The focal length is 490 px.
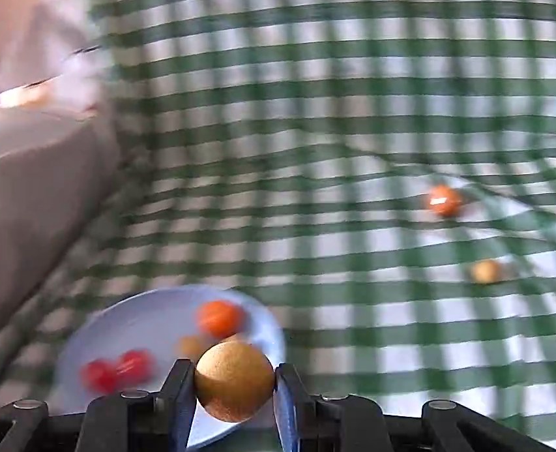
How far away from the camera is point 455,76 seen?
0.648m

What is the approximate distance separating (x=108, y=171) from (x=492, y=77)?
1.850 feet

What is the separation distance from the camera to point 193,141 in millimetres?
737

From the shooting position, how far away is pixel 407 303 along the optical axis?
0.462m

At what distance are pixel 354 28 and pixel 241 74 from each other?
182mm

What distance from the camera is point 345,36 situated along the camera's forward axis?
66.2 cm

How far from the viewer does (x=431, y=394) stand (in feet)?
1.195

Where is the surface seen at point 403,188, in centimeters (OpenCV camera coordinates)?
(16.3, -4.9, 62.1)

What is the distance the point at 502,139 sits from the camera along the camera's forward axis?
2.194 ft

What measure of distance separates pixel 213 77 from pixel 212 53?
1.48 inches

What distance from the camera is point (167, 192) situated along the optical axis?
698mm

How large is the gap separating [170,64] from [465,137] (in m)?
0.458

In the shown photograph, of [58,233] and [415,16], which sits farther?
[415,16]

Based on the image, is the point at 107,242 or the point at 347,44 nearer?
the point at 107,242

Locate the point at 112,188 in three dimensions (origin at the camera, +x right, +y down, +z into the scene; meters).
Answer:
(-0.233, -0.055, 0.663)

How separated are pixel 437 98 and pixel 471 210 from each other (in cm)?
18.9

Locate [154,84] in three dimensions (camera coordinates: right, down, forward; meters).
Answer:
(-0.191, -0.225, 0.729)

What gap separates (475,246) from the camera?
0.510 meters

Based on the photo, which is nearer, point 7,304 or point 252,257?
point 7,304

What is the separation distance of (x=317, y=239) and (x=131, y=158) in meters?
0.319

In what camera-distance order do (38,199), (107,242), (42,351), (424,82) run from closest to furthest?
(42,351) < (38,199) < (107,242) < (424,82)

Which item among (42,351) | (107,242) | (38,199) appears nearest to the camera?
(42,351)

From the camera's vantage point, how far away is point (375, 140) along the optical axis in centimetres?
70.6
